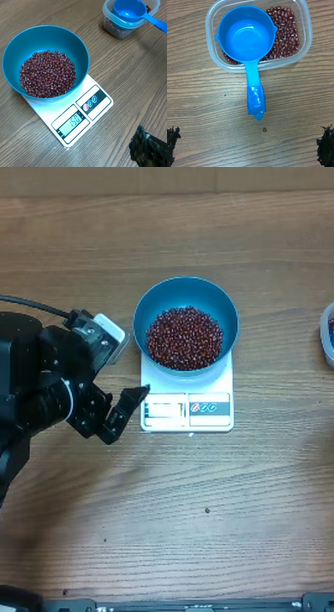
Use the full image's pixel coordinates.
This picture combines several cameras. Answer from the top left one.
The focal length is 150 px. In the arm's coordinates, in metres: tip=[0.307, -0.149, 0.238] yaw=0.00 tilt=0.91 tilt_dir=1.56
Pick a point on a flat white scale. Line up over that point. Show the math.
Flat white scale: at (77, 118)
Where the gripper would land: (59, 151)
Error right in the picture: about 0.037 m
Error up in the picture: about 0.065 m
Picture right, in the arm's axes = (cos(yaw), sin(yaw)) = (cos(0.00), sin(0.00)) = (1.000, 0.000)
Picture up, in the arm's axes = (-sin(yaw), cos(yaw)) = (0.000, 1.000)
Move = error right * picture right + error up * picture up = 0.037 * (1.000, 0.000) + 0.065 * (0.000, 1.000) = (0.037, 0.065) m
Target = tip + move = (0.307, -0.149) + (0.037, 0.065) = (0.344, -0.084) m
Distance to move = sqrt(0.037^2 + 0.065^2) = 0.075 m
Lined up already (within 0.02 m)? 0.075 >= 0.02, so no
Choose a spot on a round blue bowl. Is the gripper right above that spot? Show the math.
Round blue bowl: at (18, 46)
Where the gripper would land: (59, 151)
Error right in the picture: about -0.094 m
Error up in the picture: about 0.203 m
Picture right, in the arm's axes = (cos(yaw), sin(yaw)) = (cos(0.00), sin(0.00)) = (1.000, 0.000)
Picture up, in the arm's axes = (-sin(yaw), cos(yaw)) = (0.000, 1.000)
Move = error right * picture right + error up * picture up = -0.094 * (1.000, 0.000) + 0.203 * (0.000, 1.000) = (-0.094, 0.203) m
Target = tip + move = (0.307, -0.149) + (-0.094, 0.203) = (0.213, 0.054) m
Distance to move = sqrt((-0.094)^2 + 0.203^2) = 0.224 m
Lined up (within 0.02 m)? 0.224 >= 0.02, so no
